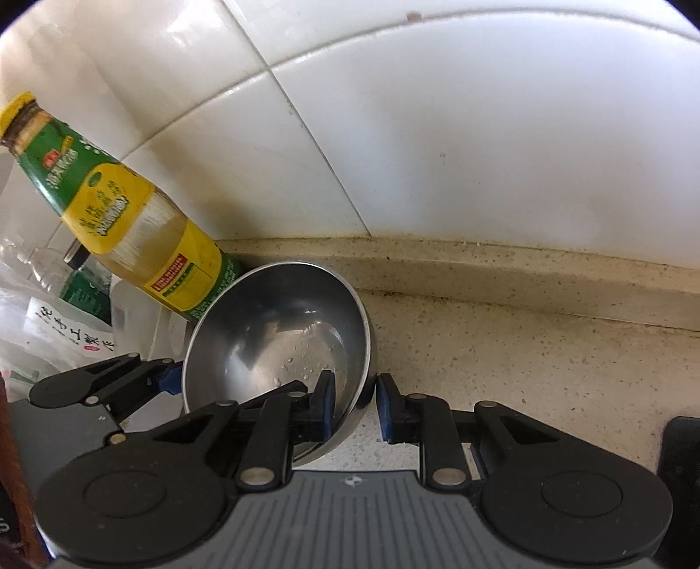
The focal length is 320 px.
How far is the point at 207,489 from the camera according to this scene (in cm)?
4.9

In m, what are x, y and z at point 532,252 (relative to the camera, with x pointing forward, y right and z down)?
(0.158, 0.098, -0.028)

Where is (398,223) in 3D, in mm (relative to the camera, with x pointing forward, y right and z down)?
(186, 27, -47)

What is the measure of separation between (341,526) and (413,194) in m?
0.152

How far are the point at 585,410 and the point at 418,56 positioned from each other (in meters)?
0.188

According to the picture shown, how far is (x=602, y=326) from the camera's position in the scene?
15.6cm

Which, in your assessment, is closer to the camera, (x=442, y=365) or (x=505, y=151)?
(x=505, y=151)

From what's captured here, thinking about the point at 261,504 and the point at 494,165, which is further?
the point at 494,165

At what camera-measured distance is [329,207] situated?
0.195 metres

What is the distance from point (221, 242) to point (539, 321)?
0.887 ft

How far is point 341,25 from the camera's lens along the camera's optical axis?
0.088 metres

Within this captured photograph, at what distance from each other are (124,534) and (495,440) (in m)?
0.079

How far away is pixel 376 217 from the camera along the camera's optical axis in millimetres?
190

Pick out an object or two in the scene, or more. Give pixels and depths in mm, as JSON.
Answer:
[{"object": "speckled counter", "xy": [546, 350], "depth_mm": 167}]

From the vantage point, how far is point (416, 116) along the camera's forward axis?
11.8 centimetres

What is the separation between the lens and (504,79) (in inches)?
3.42

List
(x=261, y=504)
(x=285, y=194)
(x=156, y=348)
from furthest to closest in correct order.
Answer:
(x=156, y=348), (x=285, y=194), (x=261, y=504)

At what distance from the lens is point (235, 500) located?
1.95 inches
